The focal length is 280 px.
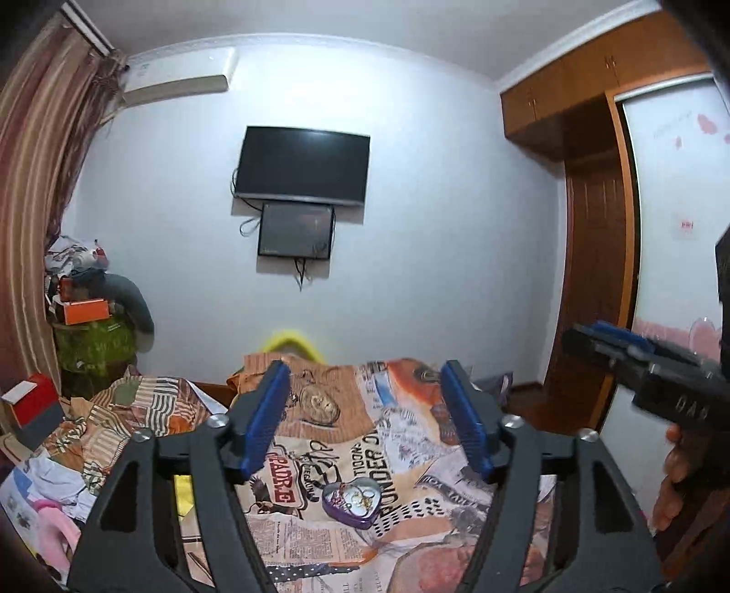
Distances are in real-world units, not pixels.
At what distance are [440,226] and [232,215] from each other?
4.058 feet

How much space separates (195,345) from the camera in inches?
56.21

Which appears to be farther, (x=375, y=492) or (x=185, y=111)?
(x=185, y=111)

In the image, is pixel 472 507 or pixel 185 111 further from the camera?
pixel 185 111

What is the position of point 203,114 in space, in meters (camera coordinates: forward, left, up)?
(1.245, 0.999, 1.107)

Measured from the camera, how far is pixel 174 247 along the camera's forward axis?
1331 millimetres

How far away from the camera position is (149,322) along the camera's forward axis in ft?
4.17

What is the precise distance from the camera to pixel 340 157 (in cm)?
142.1

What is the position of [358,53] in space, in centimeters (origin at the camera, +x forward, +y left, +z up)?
(138.6, 4.9, 163.8)

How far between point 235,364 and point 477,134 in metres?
2.21

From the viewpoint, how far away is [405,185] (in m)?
1.59

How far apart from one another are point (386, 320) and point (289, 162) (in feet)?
3.51

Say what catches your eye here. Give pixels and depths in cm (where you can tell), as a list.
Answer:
- purple heart-shaped tin (351, 500): 36.8 cm
- bed cover (388, 456): 51.5 cm
- wooden wardrobe (593, 274): 157.0 cm
- red box (37, 402)

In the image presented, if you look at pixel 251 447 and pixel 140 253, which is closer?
pixel 251 447

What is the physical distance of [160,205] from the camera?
1271 millimetres

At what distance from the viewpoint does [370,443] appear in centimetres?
54.8

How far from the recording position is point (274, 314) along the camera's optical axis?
1522mm

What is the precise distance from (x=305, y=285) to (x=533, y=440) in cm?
152.3
